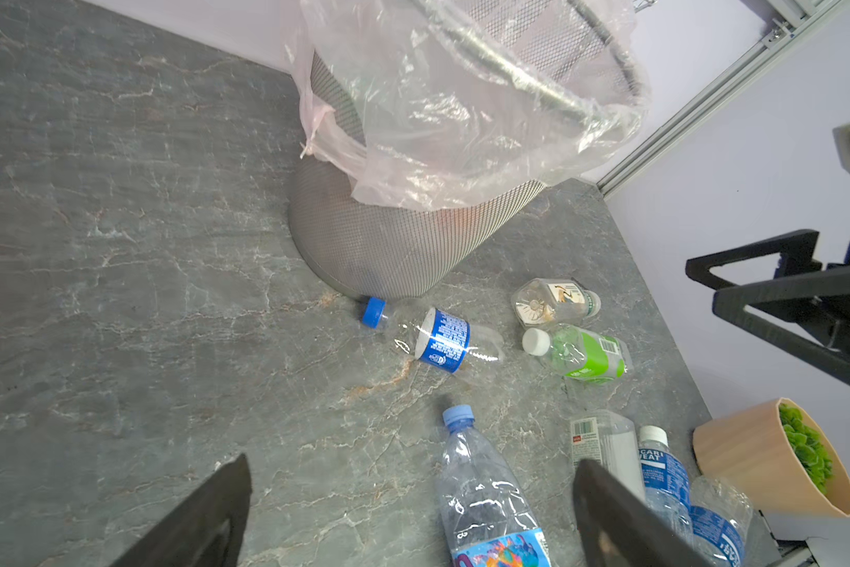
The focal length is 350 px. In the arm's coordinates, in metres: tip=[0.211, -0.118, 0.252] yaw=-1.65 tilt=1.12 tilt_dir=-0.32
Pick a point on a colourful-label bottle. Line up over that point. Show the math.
Colourful-label bottle: at (486, 506)
Spot straight below the gripper: (260, 523)
Error right in the picture ~ 0.182 m
Error up in the picture ~ 0.011 m
Picture right, in the arm's axes = (cos(yaw), sin(yaw)) = (cos(-1.65), sin(-1.65)) = (-0.079, -0.997)
Picture up, in the arm's axes = (-sin(yaw), cos(yaw)) = (0.997, -0.079)
Move = error right * picture right + error up * picture up = 0.182 * (-0.079, -0.997) + 0.011 * (0.997, -0.079) = (-0.003, -0.182) m
Goal = tip + move = (0.211, -0.118) + (-0.003, -0.182) = (0.208, -0.300) m
Distance to move = sqrt((-0.003)**2 + (-0.182)**2) = 0.182 m
Lined up before moving (within 0.02 m)? 0.182 >= 0.02, so no
